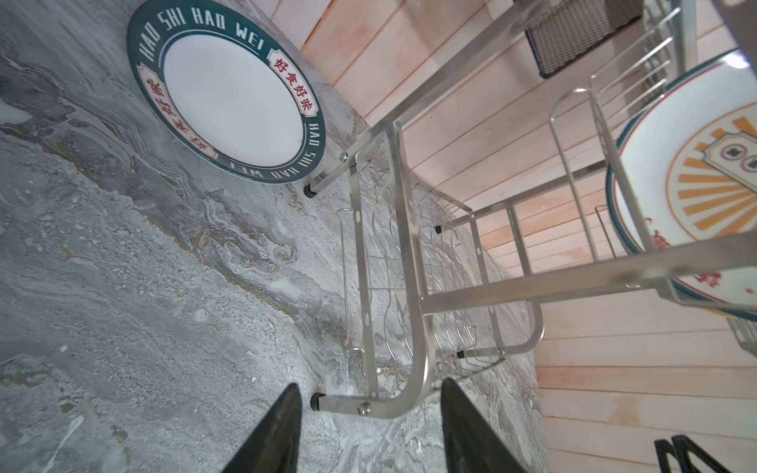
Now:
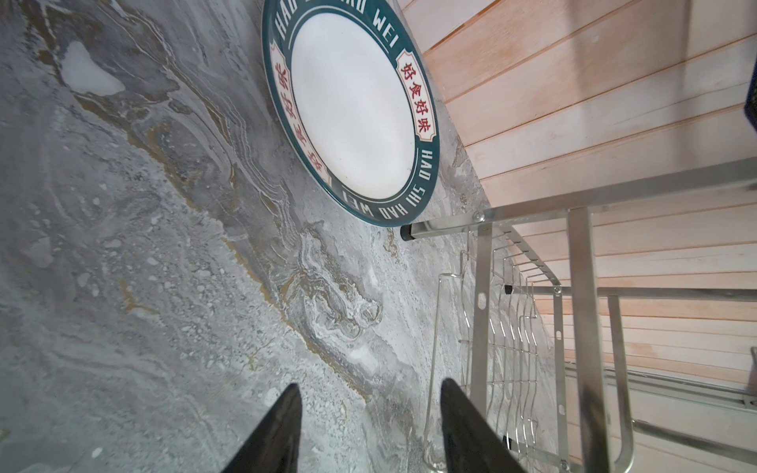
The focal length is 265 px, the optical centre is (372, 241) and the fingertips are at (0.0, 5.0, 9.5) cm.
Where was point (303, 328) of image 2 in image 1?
[220, 267]
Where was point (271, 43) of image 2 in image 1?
[139, 65]
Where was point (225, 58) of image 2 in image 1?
[108, 84]
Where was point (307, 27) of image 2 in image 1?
[174, 48]
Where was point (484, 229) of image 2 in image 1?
[352, 165]
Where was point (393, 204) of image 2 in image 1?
[285, 168]
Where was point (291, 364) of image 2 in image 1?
[214, 293]
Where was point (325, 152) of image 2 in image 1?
[209, 136]
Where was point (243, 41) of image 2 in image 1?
[121, 69]
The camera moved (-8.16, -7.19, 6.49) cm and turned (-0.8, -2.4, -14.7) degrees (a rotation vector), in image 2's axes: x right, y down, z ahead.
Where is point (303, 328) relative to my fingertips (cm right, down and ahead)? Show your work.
Match in image 1: (220, 267)
Lens distortion: small
With the camera's turn undone = (220, 267) rotated by (0.8, 2.4, 14.7) degrees = (233, 226)
Disparity in y = 226 - 328 = -102 px
Pixels from centre = 226 - 241 = -15 px
Depth = (focal length × move down - pixels from centre × move ahead) / disparity = (265 × (-7.19) - (-15) × 6.49) / (-102) = (-1905.35 - (-97.35)) / (-102) = -1808 / (-102) = 17.7 cm
Right of the camera ≈ -4.6 cm
Down from the camera ≈ 5.4 cm
From the fingertips = (right, down, depth) - fingertips = (-4.6, 5.4, 17.7) - (0.0, 5.0, 9.5) = (-4.6, 0.4, 8.2) cm
Would closing now pinch that exact spot? no
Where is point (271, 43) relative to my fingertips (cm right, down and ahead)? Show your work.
Match in image 1: (139, 65)
Lens distortion: small
With the camera's turn undone = (139, 65) rotated by (0.8, 2.4, 14.7) degrees = (206, 14)
Disparity in x = 206 - 271 = -65 px
Pixels from centre = 206 - 372 = -166 px
Depth = (focal length × move right - pixels from centre × move ahead) / disparity = (265 × (-8.16) - (-166) × 6.49) / (-65) = (-2162.4 - (-1077.34)) / (-65) = -1085.06 / (-65) = 16.7 cm
Right of the camera ≈ -6.3 cm
Down from the camera ≈ -11.7 cm
From the fingertips = (right, down, depth) - fingertips = (-6.3, -11.7, 16.7) - (0.0, 5.0, 9.5) = (-6.3, -16.7, 7.2) cm
Would closing now pinch that exact spot? no
